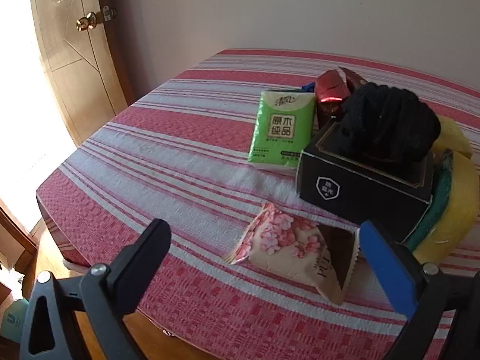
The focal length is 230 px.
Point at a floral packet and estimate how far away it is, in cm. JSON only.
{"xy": [294, 248], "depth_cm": 12.5}
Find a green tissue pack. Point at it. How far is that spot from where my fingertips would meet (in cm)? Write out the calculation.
Where the fingertips would meet: pixel (264, 213), depth ≈ 13.1 cm
Green tissue pack: pixel (286, 115), depth ≈ 19.0 cm
Ahead = object depth - fingertip depth = 19.0 - 13.1 = 5.9 cm
Right of the fingertips ≈ 1.9 cm
Down from the fingertips ≈ -6.8 cm
Total distance = sqrt(ahead^2 + right^2 + down^2) = sqrt(5.9^2 + 1.9^2 + (-6.8)^2) = 9.2 cm
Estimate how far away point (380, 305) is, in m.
0.105
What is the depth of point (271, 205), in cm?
16.2
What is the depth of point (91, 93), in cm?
73.9
